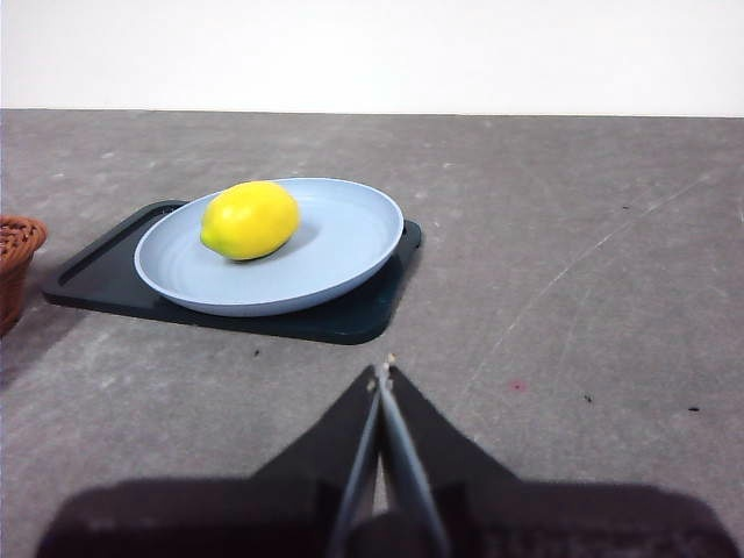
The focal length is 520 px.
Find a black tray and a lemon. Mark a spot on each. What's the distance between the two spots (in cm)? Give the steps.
Black tray: pixel (99, 279), depth ≈ 40.3 cm
Lemon: pixel (251, 217), depth ≈ 37.7 cm
Difference across the image ≈ 13.0 cm
Depth difference = 40.3 − 37.7 = 2.6 cm
Straight-line distance = √(difference across the image² + depth difference²) = √(13.0² + 2.6²) = 13.3 cm
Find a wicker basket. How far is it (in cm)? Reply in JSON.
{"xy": [21, 233], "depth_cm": 35.5}
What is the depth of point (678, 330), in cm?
32.9
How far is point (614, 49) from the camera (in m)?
0.663
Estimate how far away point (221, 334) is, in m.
0.350
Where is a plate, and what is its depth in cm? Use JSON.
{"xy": [344, 238], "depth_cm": 42.3}
